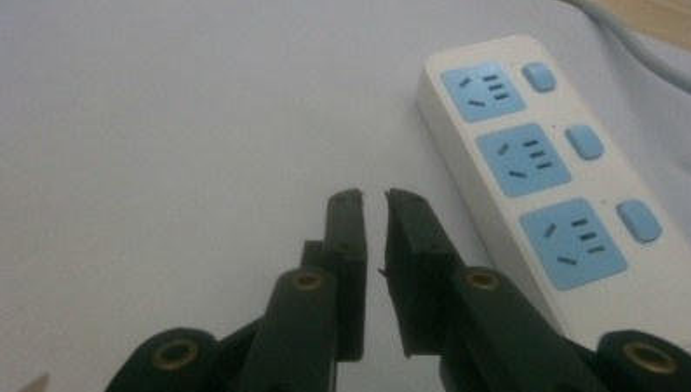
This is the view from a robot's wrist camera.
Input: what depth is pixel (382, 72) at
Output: approximately 9.2 inches
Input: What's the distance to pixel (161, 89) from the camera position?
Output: approximately 8.8 inches
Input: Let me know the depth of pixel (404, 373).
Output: approximately 6.3 inches
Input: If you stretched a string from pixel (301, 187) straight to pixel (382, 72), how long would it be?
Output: approximately 3.6 inches
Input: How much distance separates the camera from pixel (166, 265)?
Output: approximately 7.0 inches
